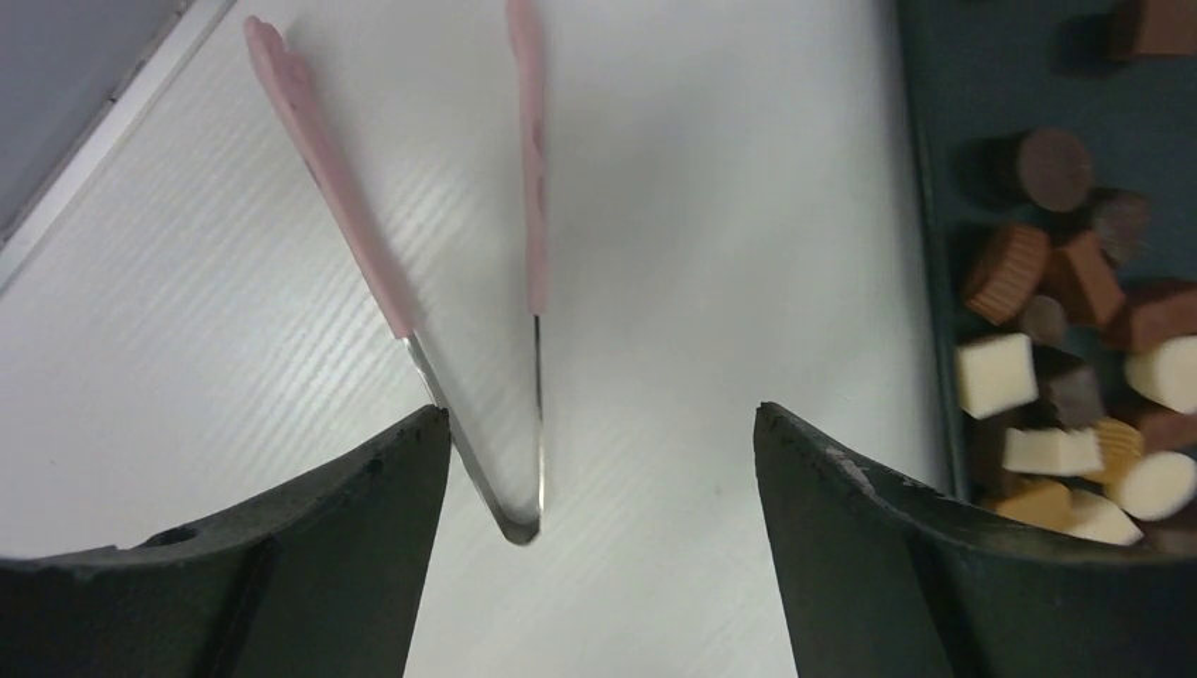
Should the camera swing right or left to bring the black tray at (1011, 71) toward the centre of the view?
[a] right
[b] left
a
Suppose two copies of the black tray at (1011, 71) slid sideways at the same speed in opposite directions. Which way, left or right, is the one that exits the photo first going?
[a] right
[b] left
a
